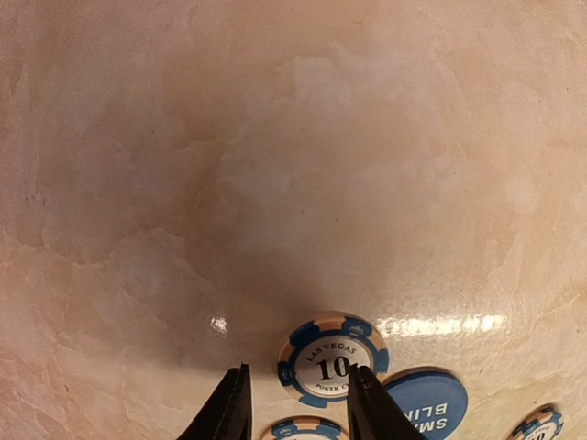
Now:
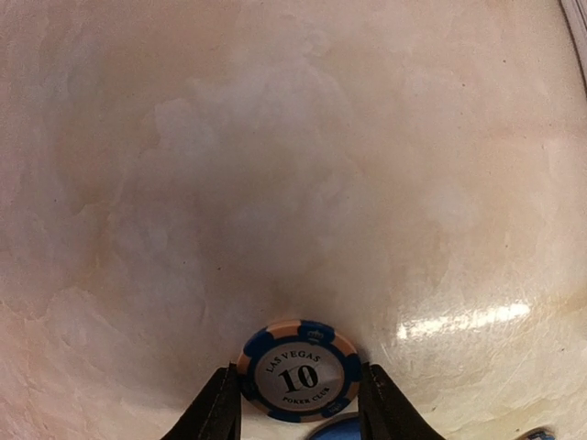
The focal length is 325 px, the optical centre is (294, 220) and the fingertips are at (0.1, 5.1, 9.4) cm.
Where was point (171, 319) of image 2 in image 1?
[274, 268]
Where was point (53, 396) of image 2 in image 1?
[90, 354]
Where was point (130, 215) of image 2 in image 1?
[250, 158]
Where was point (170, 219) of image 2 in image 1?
[294, 167]
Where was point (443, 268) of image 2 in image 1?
[510, 243]
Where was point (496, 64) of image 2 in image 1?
[562, 90]
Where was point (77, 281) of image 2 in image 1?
[163, 222]
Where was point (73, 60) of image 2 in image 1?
out of view
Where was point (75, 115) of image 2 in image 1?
[196, 49]
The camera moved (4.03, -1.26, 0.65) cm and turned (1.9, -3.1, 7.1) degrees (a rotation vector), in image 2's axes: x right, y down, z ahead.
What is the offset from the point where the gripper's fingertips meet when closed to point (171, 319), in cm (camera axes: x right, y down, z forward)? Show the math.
In image 1: (274, 268)
Lens distortion: too large to triangulate
Depth by eye ≈ 9.6 cm
Right of the camera ≈ -3.9 cm
Down from the camera ≈ 3.2 cm
Offset = (right, down, depth) − fingertips = (-3.9, 3.2, 9.6) − (0.1, 5.1, 9.4) = (-4.0, -1.9, 0.2) cm
Would closing now pinch that exact spot? maybe
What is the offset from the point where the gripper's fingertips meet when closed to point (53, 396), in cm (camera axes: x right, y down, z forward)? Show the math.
In image 1: (90, 354)
Lens distortion: too large to triangulate
Depth by eye ≈ 10.7 cm
Right of the camera ≈ -11.3 cm
Down from the camera ≈ 8.3 cm
Offset = (right, down, depth) − fingertips = (-11.3, 8.3, 10.7) − (0.1, 5.1, 9.4) = (-11.4, 3.2, 1.3) cm
Would closing now pinch that exact spot? no
